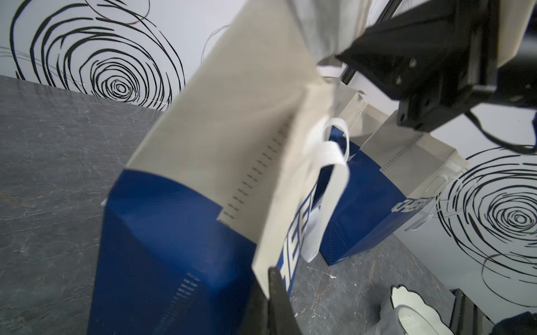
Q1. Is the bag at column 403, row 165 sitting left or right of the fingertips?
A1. right

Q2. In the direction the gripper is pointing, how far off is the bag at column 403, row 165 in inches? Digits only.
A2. 8.2

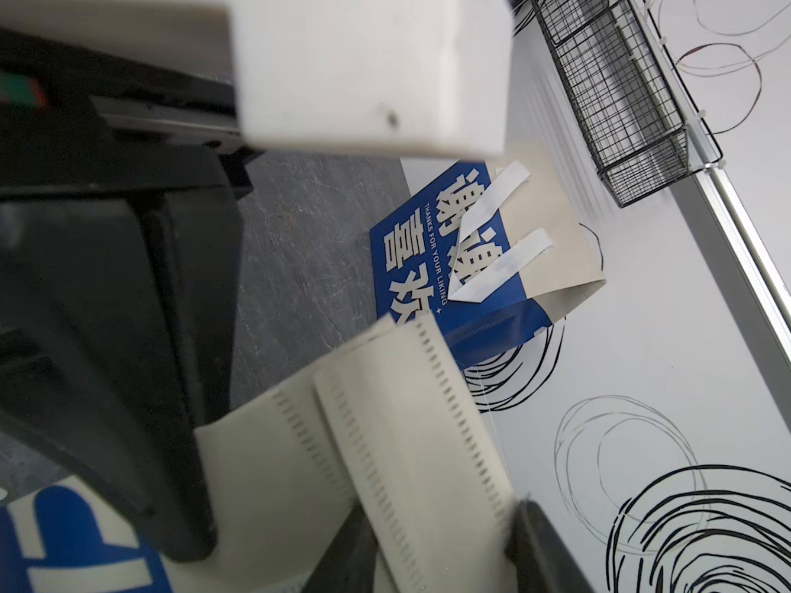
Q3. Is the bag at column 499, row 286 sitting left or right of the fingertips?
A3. right

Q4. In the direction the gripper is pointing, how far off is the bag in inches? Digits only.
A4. 12.2

